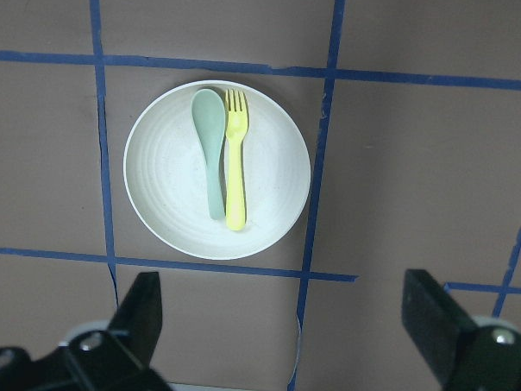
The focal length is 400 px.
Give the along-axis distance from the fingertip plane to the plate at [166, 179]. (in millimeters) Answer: 301
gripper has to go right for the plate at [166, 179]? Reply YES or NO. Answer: NO
